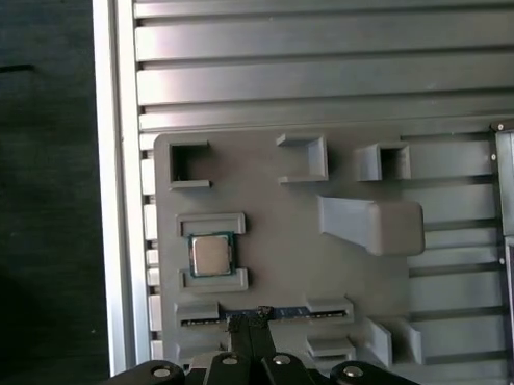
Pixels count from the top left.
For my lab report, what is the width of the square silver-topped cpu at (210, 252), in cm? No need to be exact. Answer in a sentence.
The real-world width of the square silver-topped cpu at (210, 252) is close to 3 centimetres.
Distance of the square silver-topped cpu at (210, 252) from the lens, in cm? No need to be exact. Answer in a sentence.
The square silver-topped cpu at (210, 252) is at a depth of 34 centimetres.
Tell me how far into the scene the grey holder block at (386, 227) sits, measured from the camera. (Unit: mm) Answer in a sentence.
The grey holder block at (386, 227) is at a depth of 222 millimetres.
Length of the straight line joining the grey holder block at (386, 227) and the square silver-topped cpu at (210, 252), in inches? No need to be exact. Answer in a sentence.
Between the grey holder block at (386, 227) and the square silver-topped cpu at (210, 252), the distance is 6 inches.
